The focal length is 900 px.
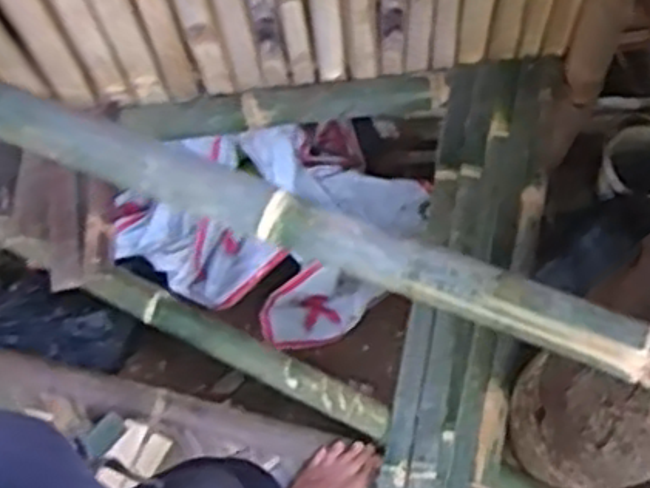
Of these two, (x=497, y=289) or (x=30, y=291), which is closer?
(x=497, y=289)

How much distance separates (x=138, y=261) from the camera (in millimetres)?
2043

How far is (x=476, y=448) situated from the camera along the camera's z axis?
1.350 meters

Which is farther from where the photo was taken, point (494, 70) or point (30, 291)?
point (30, 291)

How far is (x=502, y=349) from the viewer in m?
1.371

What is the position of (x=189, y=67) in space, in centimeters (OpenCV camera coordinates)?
(-21.9, -29.5, 152.6)

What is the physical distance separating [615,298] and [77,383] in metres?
0.952

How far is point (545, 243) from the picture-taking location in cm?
206.8

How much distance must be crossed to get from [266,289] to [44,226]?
2.160 feet

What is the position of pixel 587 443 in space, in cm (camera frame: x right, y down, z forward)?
(27.0, 20.6, 91.1)

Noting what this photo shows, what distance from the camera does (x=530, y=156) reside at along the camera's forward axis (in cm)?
147.4

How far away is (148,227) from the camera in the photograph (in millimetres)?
2012

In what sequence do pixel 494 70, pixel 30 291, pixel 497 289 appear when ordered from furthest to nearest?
pixel 30 291
pixel 494 70
pixel 497 289

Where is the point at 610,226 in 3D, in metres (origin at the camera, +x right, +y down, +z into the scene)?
(0.597, -0.035, 1.815)

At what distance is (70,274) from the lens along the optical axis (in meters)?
1.478

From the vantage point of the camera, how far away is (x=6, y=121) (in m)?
0.883

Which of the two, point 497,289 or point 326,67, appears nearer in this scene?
point 497,289

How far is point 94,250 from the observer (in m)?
1.499

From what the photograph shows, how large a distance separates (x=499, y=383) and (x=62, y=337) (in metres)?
1.112

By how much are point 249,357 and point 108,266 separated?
26.6 centimetres

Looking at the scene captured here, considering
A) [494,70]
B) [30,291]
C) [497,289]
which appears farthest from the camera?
[30,291]

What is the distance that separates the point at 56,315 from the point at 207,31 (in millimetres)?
912

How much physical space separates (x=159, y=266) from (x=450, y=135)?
82.3cm
